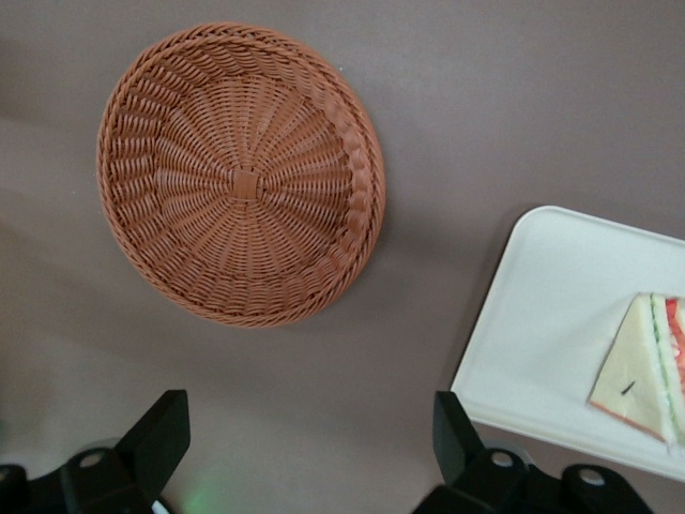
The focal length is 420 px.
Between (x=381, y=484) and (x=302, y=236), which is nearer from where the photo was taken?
(x=302, y=236)

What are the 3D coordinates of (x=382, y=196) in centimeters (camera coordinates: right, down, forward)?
(3.5, -6.1, 38.6)

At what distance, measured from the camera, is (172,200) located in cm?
46.1

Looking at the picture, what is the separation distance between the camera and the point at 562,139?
15.82 inches

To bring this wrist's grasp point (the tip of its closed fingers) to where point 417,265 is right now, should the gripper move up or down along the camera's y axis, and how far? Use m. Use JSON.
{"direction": "up", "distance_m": 0.050}

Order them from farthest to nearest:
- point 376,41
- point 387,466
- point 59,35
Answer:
point 387,466 > point 59,35 > point 376,41

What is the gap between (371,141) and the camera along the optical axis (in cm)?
37.0

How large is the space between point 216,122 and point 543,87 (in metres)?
0.32

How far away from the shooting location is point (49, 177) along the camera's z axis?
48.6 centimetres

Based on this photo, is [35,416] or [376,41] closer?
[376,41]

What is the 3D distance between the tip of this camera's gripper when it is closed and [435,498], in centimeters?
8.6

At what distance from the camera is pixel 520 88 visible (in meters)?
0.39

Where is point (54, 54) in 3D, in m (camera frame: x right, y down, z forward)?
(-0.312, -0.223, 0.443)

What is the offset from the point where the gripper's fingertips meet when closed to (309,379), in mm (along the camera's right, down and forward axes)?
(-32, 95, 358)

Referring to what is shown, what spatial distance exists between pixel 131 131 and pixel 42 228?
0.665 ft

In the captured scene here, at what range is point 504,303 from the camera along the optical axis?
1.502ft

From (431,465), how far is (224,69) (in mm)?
525

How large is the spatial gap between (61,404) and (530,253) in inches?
25.79

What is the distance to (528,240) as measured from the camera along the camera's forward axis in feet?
1.42

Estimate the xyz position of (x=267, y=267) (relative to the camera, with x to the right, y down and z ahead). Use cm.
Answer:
(-8.8, 0.5, 47.0)

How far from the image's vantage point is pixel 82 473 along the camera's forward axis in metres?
0.10

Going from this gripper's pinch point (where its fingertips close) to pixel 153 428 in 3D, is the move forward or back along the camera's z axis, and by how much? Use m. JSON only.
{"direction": "back", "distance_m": 0.043}

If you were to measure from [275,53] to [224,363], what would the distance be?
36.8 centimetres

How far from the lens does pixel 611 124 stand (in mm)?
392

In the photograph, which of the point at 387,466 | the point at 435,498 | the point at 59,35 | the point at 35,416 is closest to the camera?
the point at 435,498

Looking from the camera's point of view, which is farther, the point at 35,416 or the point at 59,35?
the point at 35,416

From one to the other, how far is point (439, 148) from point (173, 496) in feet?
2.01
